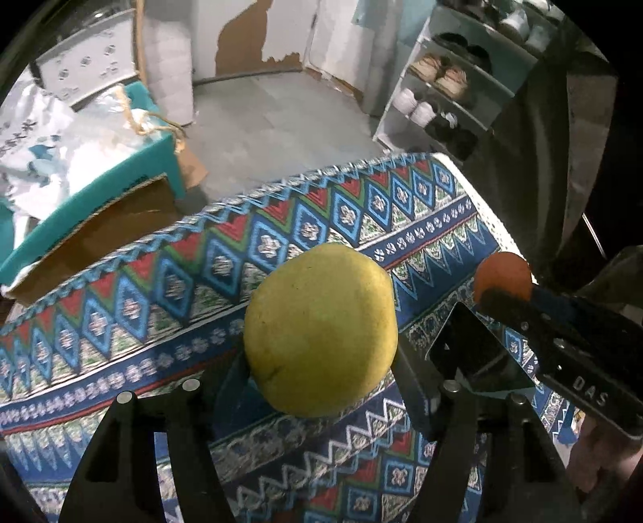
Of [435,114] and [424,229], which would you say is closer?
[424,229]

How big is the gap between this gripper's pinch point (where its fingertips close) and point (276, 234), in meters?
0.085

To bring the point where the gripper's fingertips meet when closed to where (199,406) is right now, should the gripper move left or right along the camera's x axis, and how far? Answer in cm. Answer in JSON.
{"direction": "left", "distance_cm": 3.9}

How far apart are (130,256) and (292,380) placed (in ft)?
0.477

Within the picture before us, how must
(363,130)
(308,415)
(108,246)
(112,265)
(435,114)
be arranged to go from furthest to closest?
(363,130) > (435,114) > (108,246) > (112,265) > (308,415)

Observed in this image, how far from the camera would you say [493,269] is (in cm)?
13.0

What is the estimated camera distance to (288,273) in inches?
3.85

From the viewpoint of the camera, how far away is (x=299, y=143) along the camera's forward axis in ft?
2.720

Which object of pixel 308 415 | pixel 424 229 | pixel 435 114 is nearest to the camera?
pixel 308 415

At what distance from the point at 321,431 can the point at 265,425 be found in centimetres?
3.9

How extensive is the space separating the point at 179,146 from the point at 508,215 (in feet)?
2.155

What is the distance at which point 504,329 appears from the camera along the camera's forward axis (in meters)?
0.206

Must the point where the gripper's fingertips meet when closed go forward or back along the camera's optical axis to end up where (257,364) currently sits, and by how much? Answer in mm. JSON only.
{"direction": "back", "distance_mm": 42}

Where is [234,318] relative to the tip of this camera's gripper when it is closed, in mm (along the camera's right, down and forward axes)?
(-57, -3, 27)

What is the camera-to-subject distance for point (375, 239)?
212 mm

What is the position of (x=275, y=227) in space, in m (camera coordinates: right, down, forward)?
(-0.032, -0.032, 0.179)

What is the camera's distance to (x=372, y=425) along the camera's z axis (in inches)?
6.03

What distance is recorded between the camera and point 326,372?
0.083 m

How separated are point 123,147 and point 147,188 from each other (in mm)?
72

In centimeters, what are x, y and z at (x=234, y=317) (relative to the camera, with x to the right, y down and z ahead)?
(-5.8, 3.1, 15.8)

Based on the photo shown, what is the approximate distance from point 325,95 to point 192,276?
1.339 m

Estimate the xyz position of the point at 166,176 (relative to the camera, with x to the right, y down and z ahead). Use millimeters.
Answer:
(-212, -132, 275)

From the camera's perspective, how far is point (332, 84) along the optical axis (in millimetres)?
1177

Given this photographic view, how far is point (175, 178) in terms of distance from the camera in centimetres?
29.7

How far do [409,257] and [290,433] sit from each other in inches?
6.99

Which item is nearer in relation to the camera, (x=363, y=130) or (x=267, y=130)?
(x=267, y=130)

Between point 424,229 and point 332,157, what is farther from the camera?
point 332,157
